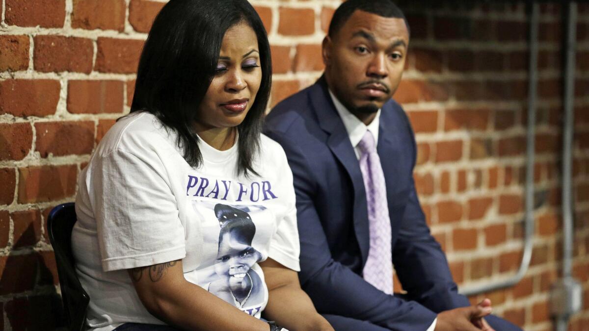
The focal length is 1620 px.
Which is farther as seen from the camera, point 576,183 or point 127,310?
point 576,183

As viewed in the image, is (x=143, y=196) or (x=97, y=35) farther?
(x=97, y=35)

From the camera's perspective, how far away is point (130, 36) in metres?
4.31

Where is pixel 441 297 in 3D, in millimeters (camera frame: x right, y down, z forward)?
(419, 378, 4641)

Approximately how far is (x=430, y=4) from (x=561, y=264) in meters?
1.80

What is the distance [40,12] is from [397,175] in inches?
48.8

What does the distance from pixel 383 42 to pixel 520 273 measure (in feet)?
8.88

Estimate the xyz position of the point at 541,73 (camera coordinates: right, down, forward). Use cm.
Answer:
(106, -39, 697)

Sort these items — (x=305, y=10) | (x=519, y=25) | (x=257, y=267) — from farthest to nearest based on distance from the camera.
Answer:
(x=519, y=25) > (x=305, y=10) > (x=257, y=267)

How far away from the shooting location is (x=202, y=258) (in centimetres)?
340

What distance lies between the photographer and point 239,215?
137 inches

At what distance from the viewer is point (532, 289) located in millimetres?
7070

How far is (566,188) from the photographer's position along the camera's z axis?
7.11 meters

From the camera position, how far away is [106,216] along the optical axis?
315 centimetres

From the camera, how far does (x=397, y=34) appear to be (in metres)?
4.43

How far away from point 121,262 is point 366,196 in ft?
4.50

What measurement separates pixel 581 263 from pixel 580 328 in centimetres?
31

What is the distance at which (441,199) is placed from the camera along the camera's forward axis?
20.4ft

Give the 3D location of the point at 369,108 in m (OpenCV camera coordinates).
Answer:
(0.21, -0.16, 4.42)

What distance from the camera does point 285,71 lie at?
5.18 m

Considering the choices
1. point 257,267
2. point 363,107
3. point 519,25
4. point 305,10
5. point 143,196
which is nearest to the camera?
point 143,196

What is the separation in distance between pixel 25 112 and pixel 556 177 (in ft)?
12.4

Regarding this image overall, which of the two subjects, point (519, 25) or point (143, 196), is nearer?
point (143, 196)
